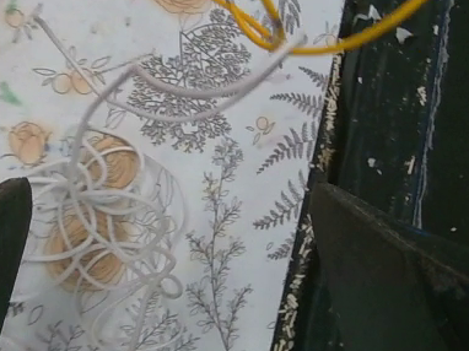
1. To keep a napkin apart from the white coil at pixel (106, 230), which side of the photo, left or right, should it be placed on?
right
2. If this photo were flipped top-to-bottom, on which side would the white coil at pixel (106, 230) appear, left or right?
left
